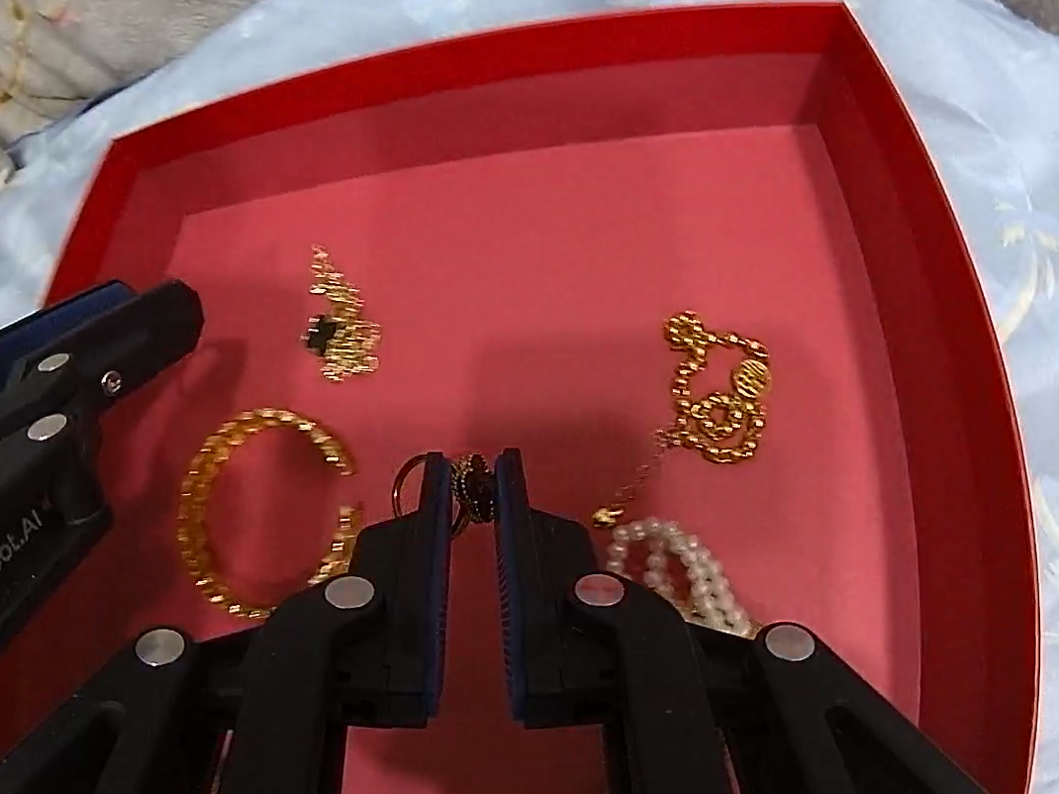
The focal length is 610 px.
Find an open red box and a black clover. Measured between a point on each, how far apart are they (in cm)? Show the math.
Open red box: pixel (476, 76), depth ≈ 16.3 cm
Black clover: pixel (343, 321), depth ≈ 17.9 cm
Gap across the image ≈ 7.9 cm
Depth gap = 17.9 − 16.3 = 1.6 cm
Distance = √(gap across the image² + depth gap²) = √(7.9² + 1.6²) = 8.1 cm
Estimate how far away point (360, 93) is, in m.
0.170
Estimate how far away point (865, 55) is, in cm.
11.7
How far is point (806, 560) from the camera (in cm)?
11.7
